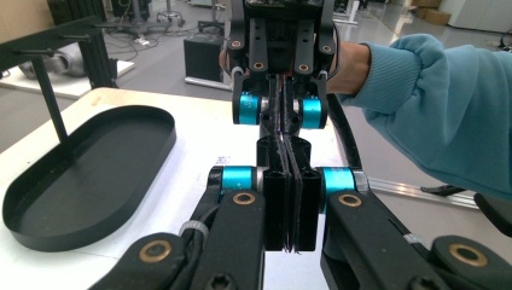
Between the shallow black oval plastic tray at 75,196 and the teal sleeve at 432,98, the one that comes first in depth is the teal sleeve.
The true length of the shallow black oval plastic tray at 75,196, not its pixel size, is 28 cm.
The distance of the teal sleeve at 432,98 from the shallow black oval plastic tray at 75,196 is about 45 cm.
